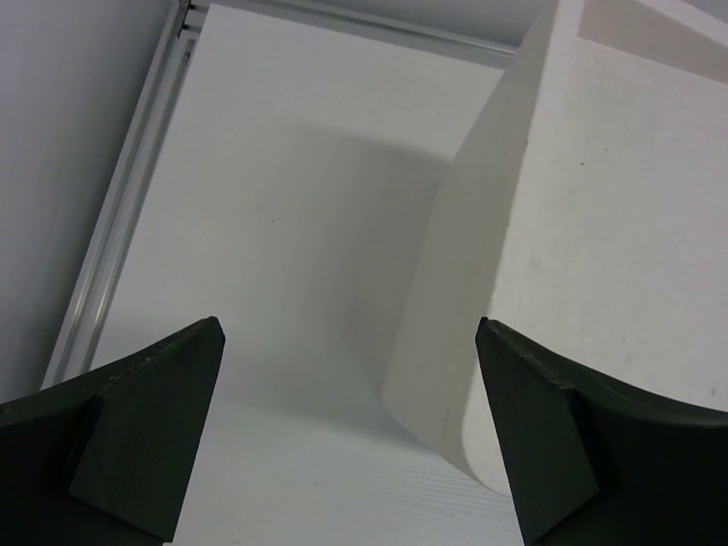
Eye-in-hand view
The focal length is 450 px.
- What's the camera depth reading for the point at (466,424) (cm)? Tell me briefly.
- I'd estimate 18.0 cm.
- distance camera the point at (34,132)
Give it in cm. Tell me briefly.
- Estimated at 43.0 cm.
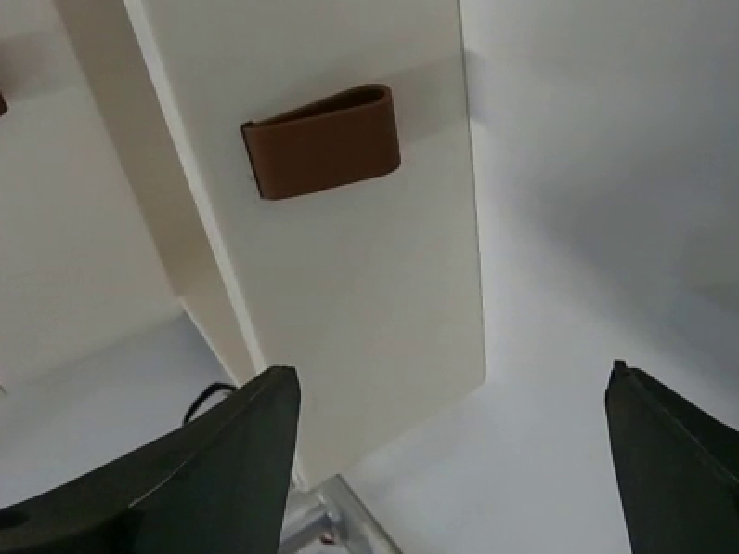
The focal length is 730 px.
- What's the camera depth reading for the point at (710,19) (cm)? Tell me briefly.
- I'd estimate 11.7 cm.
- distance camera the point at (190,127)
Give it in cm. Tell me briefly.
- Estimated at 16.5 cm.
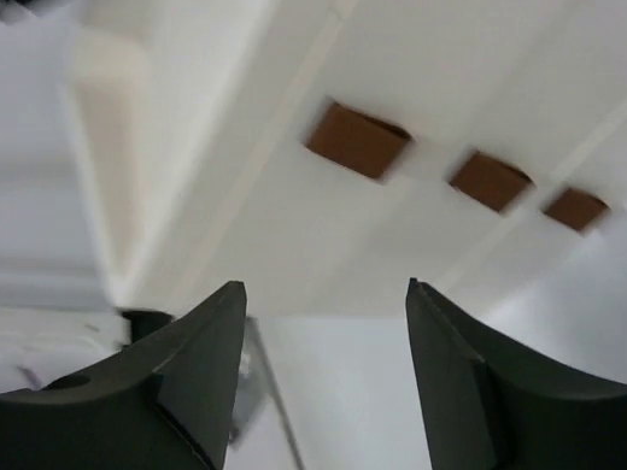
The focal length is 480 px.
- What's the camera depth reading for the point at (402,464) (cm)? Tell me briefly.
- I'd estimate 39.4 cm.
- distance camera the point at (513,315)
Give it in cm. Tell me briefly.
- Estimated at 32.6 cm.
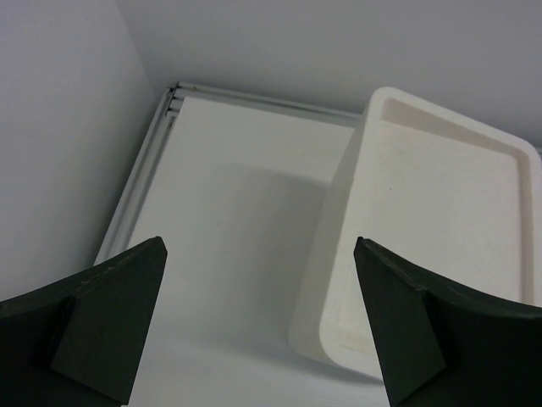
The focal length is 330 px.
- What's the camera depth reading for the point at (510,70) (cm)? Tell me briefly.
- I'd estimate 54.5 cm.
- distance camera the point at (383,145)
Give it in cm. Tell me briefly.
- Estimated at 35.5 cm.
